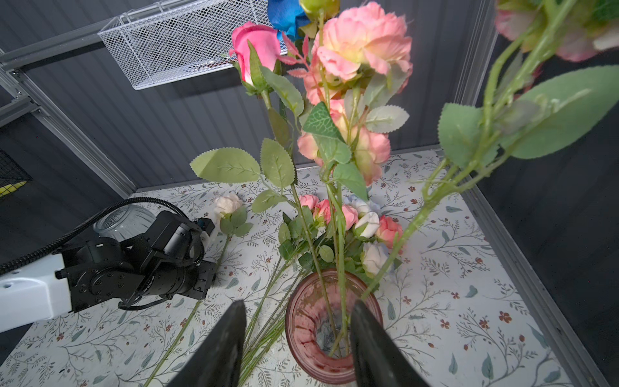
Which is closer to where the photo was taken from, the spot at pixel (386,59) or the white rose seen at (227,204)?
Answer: the spot at pixel (386,59)
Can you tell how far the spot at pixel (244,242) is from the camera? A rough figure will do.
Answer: 58 cm
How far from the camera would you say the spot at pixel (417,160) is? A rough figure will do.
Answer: 63 cm
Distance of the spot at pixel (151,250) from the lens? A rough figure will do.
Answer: 33 cm
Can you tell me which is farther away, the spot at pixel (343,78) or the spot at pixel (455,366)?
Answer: the spot at pixel (455,366)
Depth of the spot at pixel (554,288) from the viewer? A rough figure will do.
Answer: 39 cm
